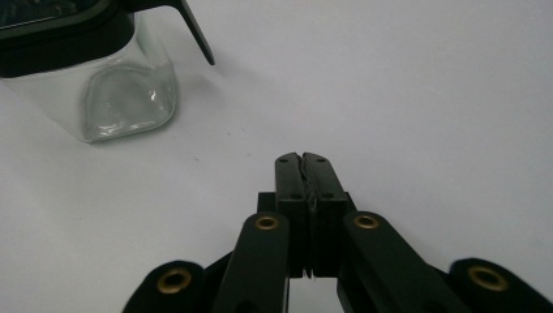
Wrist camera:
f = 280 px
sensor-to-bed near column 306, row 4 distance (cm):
not visible
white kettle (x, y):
not found
the jar near column 98, row 72 depth (cm):
22.2
